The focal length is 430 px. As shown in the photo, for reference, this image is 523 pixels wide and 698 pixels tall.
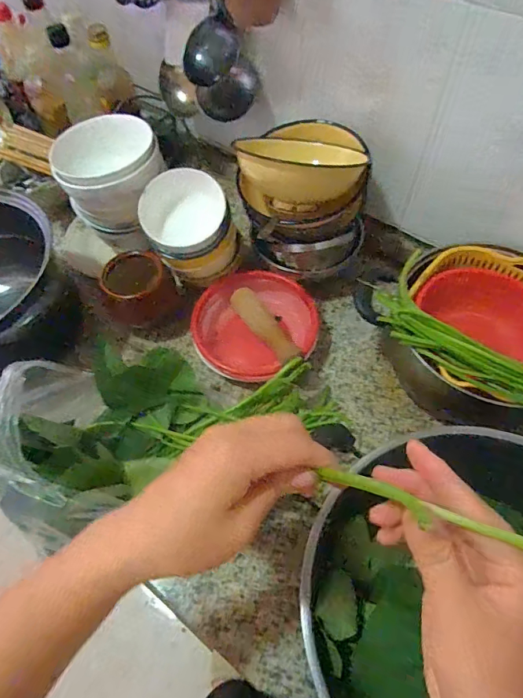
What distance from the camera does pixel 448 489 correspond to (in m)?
0.220

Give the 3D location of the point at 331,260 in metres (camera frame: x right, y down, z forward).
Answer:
(0.104, -0.131, 0.644)

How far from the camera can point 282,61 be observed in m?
0.602

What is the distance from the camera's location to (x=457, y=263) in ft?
1.985

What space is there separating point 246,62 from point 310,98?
0.339ft

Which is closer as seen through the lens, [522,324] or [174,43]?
[522,324]

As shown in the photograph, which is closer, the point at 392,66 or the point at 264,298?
the point at 392,66

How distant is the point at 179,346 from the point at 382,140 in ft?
1.377

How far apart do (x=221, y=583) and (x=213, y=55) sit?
2.268 feet

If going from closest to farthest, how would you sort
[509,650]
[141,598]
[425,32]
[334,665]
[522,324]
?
1. [509,650]
2. [334,665]
3. [425,32]
4. [522,324]
5. [141,598]

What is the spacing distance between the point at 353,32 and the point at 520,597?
618mm

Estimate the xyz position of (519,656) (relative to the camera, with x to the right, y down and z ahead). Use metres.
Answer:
(0.119, 0.141, 0.199)

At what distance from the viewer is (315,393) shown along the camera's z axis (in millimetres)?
614

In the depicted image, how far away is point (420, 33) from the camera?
1.655ft

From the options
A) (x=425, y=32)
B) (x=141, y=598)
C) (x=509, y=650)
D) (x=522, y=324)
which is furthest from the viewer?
(x=141, y=598)

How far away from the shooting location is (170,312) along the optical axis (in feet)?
2.157

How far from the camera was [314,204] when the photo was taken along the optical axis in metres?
0.577

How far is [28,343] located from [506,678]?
0.522m

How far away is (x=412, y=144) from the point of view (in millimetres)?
590

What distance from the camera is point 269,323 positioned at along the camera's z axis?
0.594 m

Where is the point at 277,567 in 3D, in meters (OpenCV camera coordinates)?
(0.019, 0.255, 0.507)

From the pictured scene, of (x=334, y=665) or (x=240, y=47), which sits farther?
(x=240, y=47)

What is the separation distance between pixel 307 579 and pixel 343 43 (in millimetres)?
630
